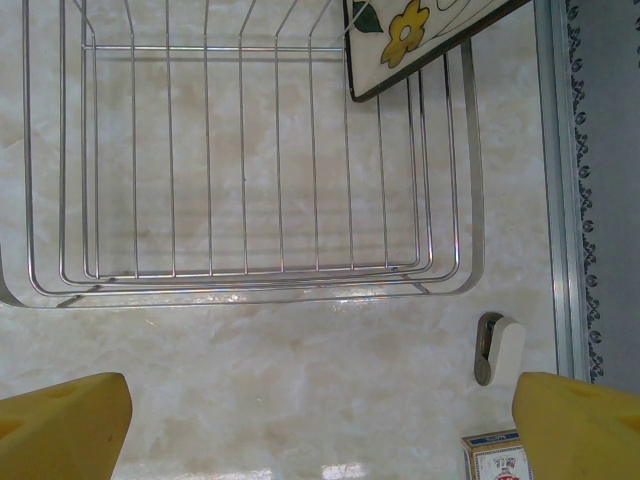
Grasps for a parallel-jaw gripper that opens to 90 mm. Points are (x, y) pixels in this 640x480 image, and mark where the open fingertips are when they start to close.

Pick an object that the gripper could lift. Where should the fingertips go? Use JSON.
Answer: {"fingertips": [[86, 317], [102, 279]]}

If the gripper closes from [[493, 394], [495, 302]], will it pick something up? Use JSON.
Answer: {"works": true}

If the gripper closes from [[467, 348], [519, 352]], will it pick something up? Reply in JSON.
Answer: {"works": true}

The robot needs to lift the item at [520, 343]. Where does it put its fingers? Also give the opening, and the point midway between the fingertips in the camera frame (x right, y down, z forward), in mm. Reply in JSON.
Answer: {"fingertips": [[489, 297], [501, 394]], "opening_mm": 89, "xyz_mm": [161, 94, 359]}

